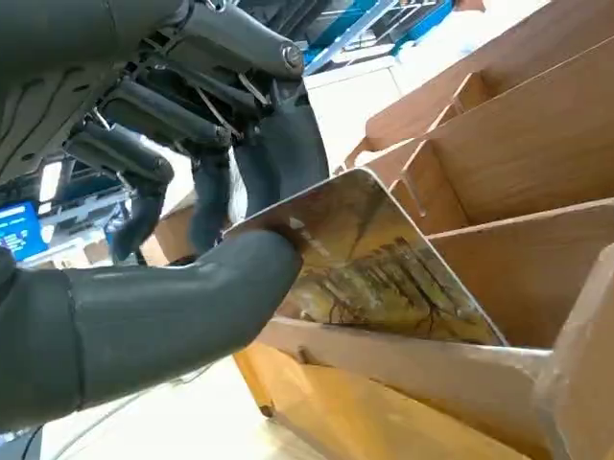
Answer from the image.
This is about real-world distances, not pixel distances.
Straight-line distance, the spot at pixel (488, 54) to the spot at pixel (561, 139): 0.082 metres.
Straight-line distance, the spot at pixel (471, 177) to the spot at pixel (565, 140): 0.042 metres.
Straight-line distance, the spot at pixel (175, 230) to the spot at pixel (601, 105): 1.080 metres.
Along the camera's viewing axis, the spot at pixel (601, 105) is 0.161 metres out.
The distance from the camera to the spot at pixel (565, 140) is 0.173 metres.
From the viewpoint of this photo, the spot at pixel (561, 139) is 0.174 metres away.
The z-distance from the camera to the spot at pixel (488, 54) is 0.232 metres.
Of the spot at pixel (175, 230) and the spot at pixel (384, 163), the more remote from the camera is the spot at pixel (175, 230).
